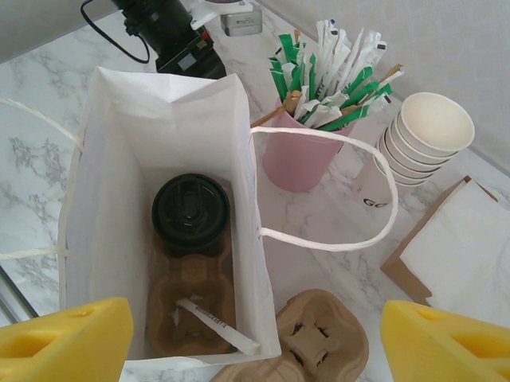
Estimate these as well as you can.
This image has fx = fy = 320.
The gripper is, relative to the brown carrier at (190,317) in this image, on the right.
the depth move for the white paper bag at (163,111) to reach the brown carrier at (190,317), relative to the camera, is farther
Horizontal side of the white paper bag at (163,111) where the fingertips appear: right
Direction to move the gripper sideways, toward the takeout coffee at (190,211): left.
In image terms, the vertical direction the brown carrier at (190,317) must move to reach the white paper bag at (163,111) is up.
For the takeout coffee at (190,211) versus the brown carrier at (190,317) in the camera frame, the vertical direction is up.
